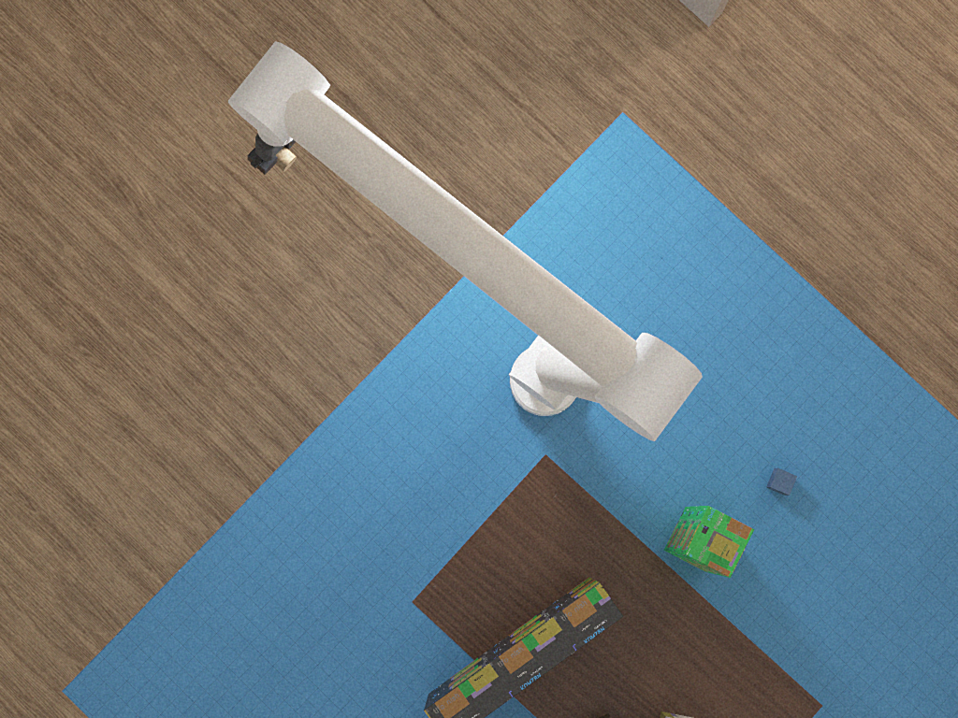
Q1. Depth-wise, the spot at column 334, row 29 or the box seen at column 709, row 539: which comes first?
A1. The box seen at column 709, row 539

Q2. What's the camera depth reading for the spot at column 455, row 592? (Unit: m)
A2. 2.04 m

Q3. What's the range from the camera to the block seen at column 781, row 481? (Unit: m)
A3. 2.03 m

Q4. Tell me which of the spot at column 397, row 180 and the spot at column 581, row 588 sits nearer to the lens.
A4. The spot at column 397, row 180

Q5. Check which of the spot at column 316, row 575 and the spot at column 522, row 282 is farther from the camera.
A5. The spot at column 316, row 575

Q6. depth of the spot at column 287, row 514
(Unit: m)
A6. 2.05 m

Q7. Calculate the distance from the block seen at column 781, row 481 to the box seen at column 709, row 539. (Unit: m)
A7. 0.24 m

